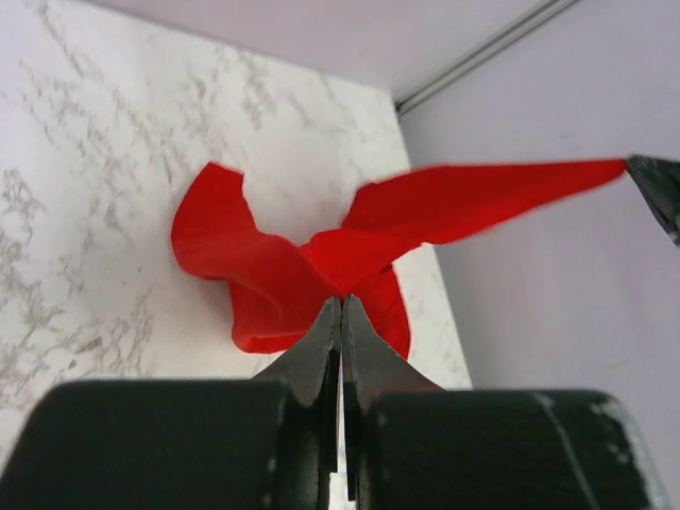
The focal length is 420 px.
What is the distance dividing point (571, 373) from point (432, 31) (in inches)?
25.91

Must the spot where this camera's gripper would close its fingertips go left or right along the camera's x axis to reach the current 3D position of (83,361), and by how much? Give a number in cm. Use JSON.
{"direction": "left", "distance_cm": 25.2}

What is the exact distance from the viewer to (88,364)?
40.1cm

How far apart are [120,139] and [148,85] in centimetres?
9.2

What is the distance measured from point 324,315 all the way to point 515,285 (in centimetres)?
76.1

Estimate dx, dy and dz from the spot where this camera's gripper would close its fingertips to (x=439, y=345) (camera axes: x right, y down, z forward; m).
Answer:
(0.176, 0.148, 0.630)

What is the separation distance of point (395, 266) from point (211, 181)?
360 millimetres

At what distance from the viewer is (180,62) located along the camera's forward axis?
22.12 inches

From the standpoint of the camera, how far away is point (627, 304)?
0.68 m

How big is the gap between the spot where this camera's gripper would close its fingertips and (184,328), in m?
0.38

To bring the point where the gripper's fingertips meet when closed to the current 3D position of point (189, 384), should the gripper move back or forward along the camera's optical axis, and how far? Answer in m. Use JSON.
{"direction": "back", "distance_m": 0.115}

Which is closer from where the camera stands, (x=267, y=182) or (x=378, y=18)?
(x=267, y=182)

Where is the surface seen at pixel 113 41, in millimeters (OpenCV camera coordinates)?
(-286, -264, 506)

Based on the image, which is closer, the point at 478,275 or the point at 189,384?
the point at 189,384

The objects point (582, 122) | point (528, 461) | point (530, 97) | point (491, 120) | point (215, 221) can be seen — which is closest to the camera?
point (528, 461)

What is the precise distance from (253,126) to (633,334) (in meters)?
0.69

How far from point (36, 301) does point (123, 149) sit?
194 millimetres

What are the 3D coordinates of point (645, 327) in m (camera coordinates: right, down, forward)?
(0.485, 0.115, 0.667)

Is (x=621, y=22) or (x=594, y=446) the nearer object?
(x=594, y=446)

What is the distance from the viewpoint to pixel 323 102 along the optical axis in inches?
29.15

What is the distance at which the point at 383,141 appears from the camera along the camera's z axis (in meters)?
0.83

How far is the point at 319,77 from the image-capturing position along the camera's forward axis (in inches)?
29.63

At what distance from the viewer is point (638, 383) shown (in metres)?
0.68

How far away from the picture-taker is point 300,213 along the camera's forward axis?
63.5cm

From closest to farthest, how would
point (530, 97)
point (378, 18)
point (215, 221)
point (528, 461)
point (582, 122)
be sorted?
point (528, 461) < point (215, 221) < point (378, 18) < point (582, 122) < point (530, 97)

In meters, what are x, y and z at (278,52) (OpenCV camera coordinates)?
(-0.110, -0.335, 0.679)

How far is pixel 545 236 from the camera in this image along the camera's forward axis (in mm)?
763
